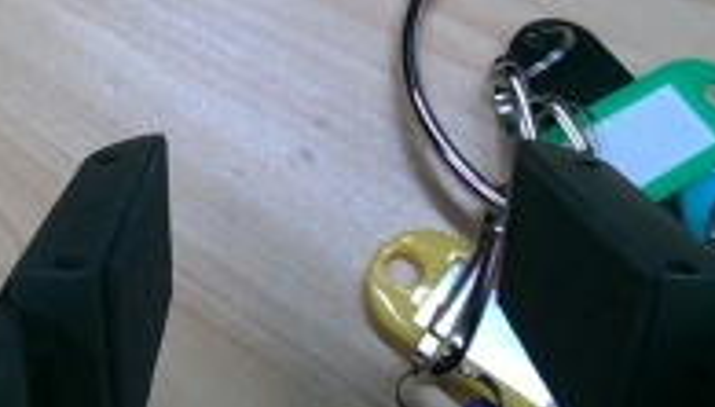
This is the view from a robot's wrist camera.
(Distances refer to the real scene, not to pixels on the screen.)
Straight-line distance, the point at (x=331, y=375) to the point at (x=295, y=218): 2.9 cm.
The photo places the point at (x=438, y=100) at a depth of 16.2 cm.
The distance of the point at (x=687, y=141) from the point at (x=438, y=100) is about 4.6 cm.
The camera is separated from the point at (x=295, y=218) by 14.9 cm.
The camera sees the point at (x=390, y=20) at a depth of 16.7 cm.
The point at (x=676, y=262) lies at a distance from the point at (x=390, y=20) of about 10.4 cm.
In camera coordinates, the point at (x=676, y=262) has a depth of 7.6 cm.
Looking through the camera, the point at (x=100, y=379) is about 7.2 cm away.
